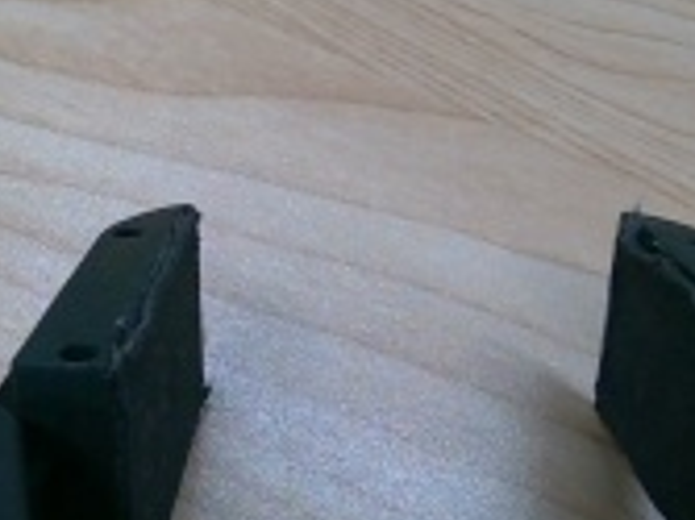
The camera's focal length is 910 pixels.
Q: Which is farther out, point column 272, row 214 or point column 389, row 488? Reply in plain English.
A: Between point column 389, row 488 and point column 272, row 214, the one that lies farther from the camera is point column 272, row 214.
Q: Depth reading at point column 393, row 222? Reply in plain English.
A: The estimated depth of point column 393, row 222 from the camera is 0.126 m.
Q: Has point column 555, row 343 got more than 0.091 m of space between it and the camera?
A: Yes.
